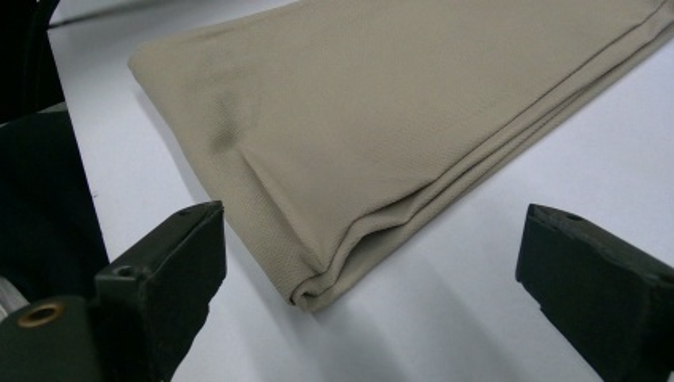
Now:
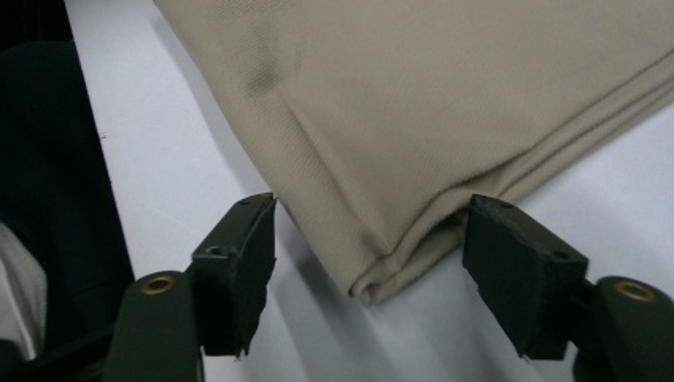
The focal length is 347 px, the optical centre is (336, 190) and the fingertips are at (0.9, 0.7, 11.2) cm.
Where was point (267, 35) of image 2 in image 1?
[228, 102]
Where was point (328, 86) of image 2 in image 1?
[278, 141]
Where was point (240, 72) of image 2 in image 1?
[206, 134]
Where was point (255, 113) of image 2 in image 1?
[217, 166]
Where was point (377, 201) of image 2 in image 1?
[312, 230]
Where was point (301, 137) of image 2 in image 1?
[254, 183]
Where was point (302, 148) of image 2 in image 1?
[255, 191]
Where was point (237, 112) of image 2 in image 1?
[204, 168]
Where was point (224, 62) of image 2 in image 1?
[193, 129]
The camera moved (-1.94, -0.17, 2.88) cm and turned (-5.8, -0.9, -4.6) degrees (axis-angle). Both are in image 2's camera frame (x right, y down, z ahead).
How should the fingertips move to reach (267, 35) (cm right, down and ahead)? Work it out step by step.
In image 1: (228, 102)
Lens distortion: small
Without the rotation = (228, 102) rotated by (5.8, 0.9, 4.6) degrees = (240, 56)
Disparity in x = 240 − 267 = -27 px
Pixels from centre = 240 − 336 = -96 px
Depth = (focal length × move right − pixels from centre × move ahead) / disparity = (347 × (-1.94) − (-96) × 2.88) / (-27) = (-673.18 − (-276.48)) / (-27) = -396.7 / (-27) = 14.7 cm
Right of the camera = (x − centre x) × depth / focal length = (267 − 336) × 14.7 / 347 = -2.9 cm
Down from the camera = (y − centre y) × depth / focal length = (35 − 190) × 14.7 / 347 = -6.6 cm
From the fingertips = (right, down, depth) − fingertips = (-2.9, -6.6, 14.7) − (0.9, 0.7, 11.2) = (-3.8, -7.3, 3.5) cm
Is that point where the fingertips would close? no
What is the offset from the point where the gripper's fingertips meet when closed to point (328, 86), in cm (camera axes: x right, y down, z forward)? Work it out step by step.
In image 1: (278, 141)
Lens distortion: small
Without the rotation = (278, 141) rotated by (5.8, 0.9, 4.6) degrees = (288, 100)
Disparity in x = 288 − 328 = -40 px
Pixels from centre = 288 − 336 = -48 px
Depth = (focal length × move right − pixels from centre × move ahead) / disparity = (347 × (-1.94) − (-48) × 2.88) / (-40) = (-673.18 − (-138.24)) / (-40) = -534.94 / (-40) = 13.4 cm
Right of the camera = (x − centre x) × depth / focal length = (328 − 336) × 13.4 / 347 = -0.3 cm
Down from the camera = (y − centre y) × depth / focal length = (86 − 190) × 13.4 / 347 = -4.0 cm
From the fingertips = (right, down, depth) − fingertips = (-0.3, -4.0, 13.4) − (0.9, 0.7, 11.2) = (-1.2, -4.7, 2.2) cm
Is that point where the fingertips would close? no
